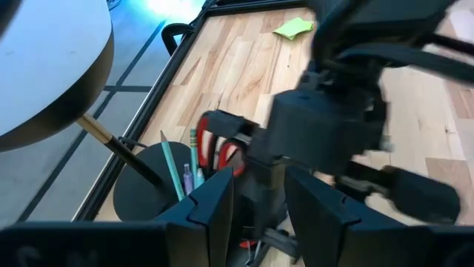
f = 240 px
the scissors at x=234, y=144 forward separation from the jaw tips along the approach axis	0.09 meters
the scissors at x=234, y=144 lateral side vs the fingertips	left
